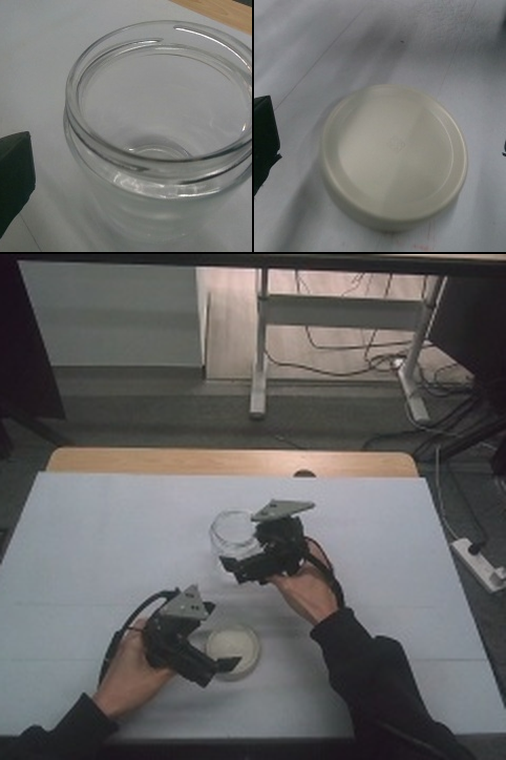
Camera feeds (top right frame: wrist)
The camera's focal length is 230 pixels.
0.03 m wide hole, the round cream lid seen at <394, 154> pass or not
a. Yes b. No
b.
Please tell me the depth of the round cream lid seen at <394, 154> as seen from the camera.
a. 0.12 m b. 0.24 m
a.
